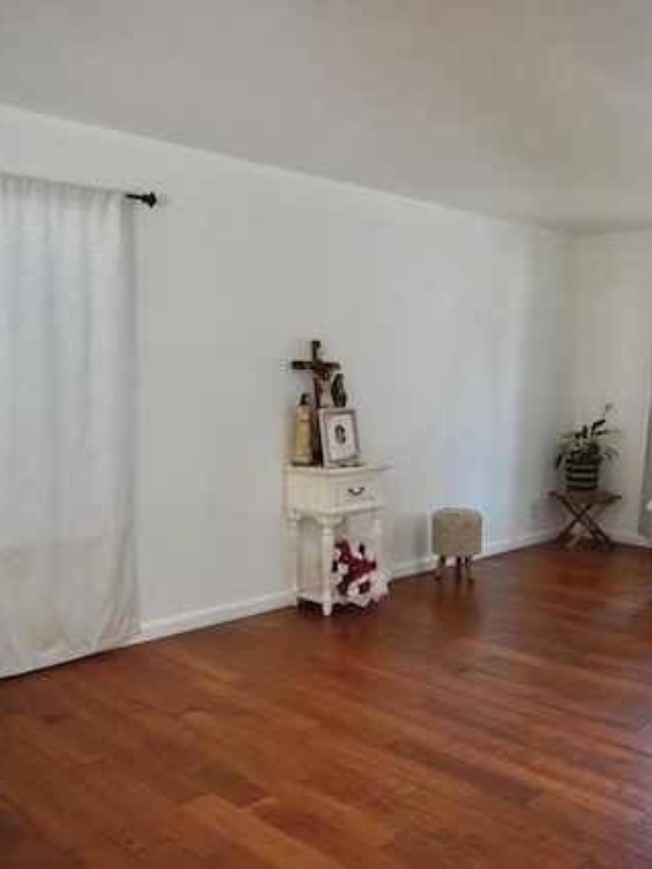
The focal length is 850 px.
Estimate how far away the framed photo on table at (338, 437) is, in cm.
483.2
